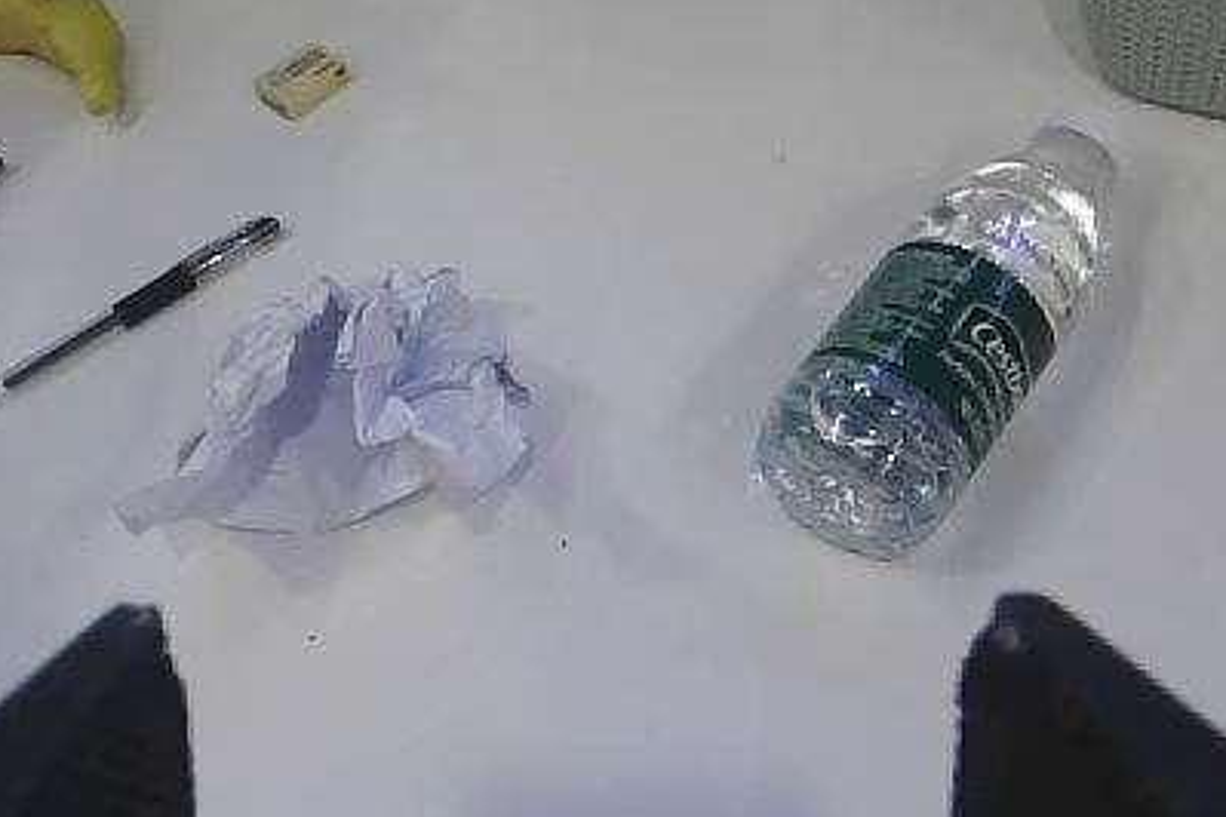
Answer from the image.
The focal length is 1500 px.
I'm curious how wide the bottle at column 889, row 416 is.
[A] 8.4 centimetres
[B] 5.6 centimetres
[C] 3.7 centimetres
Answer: B
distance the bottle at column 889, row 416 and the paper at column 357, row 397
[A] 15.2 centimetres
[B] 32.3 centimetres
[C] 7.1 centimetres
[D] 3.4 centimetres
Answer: A
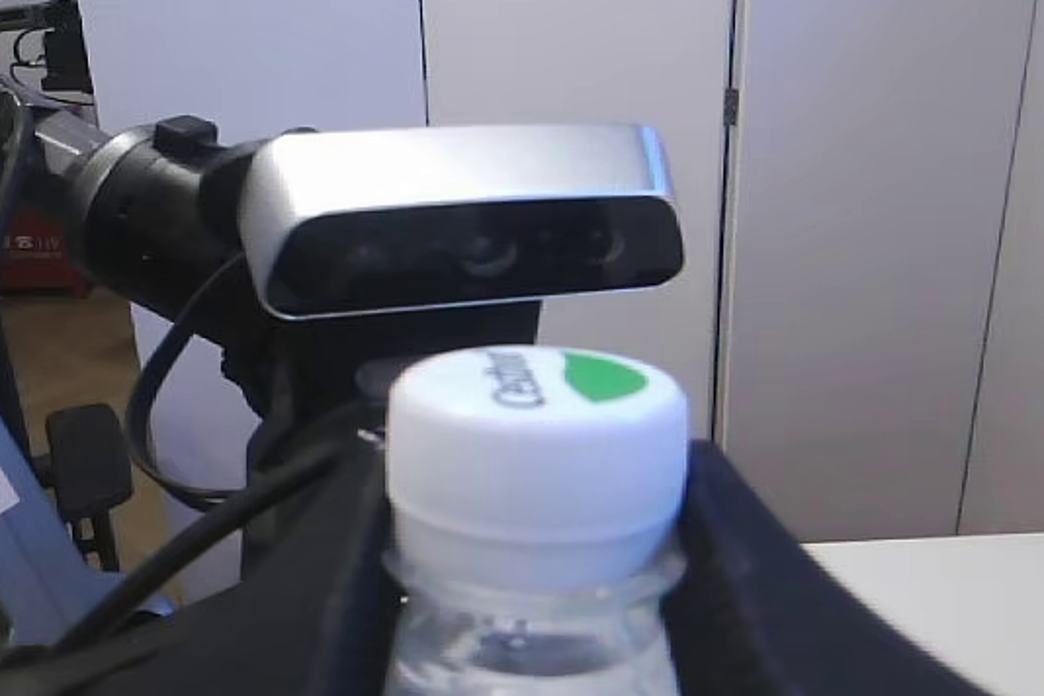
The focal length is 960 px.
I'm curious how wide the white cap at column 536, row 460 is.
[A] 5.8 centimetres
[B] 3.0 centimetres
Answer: B
